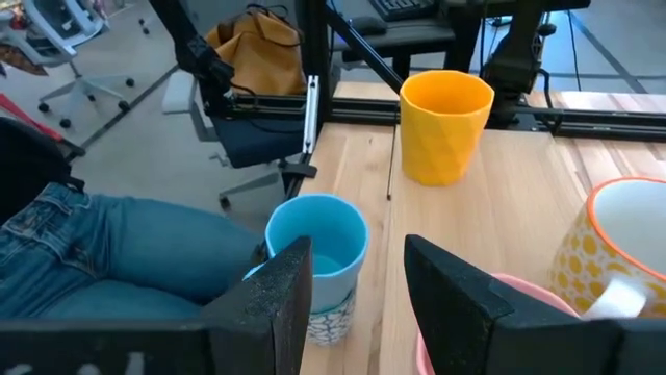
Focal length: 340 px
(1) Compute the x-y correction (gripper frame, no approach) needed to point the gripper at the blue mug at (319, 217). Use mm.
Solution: left 19 millimetres, down 83 millimetres
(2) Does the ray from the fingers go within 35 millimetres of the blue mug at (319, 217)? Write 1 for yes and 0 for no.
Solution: 0
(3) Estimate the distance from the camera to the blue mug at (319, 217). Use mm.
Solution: approx. 327 millimetres
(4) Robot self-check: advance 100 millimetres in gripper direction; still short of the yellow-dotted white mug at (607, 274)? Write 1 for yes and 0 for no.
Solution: 0
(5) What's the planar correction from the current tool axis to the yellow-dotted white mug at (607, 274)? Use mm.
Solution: right 152 millimetres, down 58 millimetres
